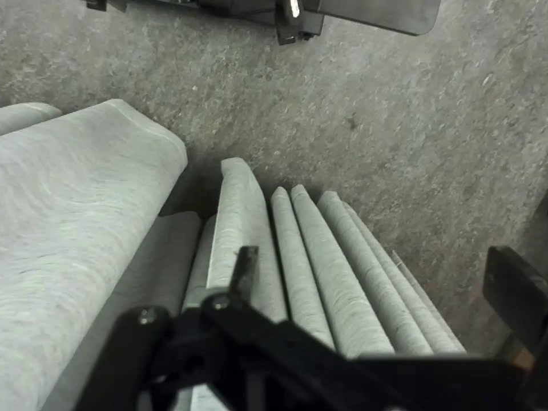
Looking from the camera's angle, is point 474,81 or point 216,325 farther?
point 474,81

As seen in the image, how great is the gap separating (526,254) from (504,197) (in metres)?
0.285

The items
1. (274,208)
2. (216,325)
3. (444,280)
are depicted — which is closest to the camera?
(216,325)

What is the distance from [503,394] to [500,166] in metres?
1.670

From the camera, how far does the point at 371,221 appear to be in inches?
61.00

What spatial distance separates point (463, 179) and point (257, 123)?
79.3 cm

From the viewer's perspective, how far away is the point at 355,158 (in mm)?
1471

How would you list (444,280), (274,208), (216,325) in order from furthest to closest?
(444,280)
(274,208)
(216,325)

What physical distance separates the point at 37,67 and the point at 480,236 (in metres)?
1.663

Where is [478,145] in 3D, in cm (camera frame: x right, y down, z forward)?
(74.4, -21.8, 150.1)

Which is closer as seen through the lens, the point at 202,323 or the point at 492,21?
the point at 202,323

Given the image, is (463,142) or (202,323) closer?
(202,323)

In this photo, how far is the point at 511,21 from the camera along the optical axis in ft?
4.530

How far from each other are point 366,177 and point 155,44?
82.6cm

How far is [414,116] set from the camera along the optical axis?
1.446 metres

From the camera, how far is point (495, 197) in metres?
1.574

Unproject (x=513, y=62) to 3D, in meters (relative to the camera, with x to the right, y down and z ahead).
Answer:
(0.830, -0.496, 1.423)

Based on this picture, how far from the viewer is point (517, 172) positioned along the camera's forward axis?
1.550 metres

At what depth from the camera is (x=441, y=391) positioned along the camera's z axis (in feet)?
0.277

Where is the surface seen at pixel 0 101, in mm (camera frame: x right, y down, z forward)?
(-853, -325, 1346)

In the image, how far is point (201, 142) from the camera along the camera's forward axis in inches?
55.64

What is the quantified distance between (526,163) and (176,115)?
1.285 metres

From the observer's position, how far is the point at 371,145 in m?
1.462
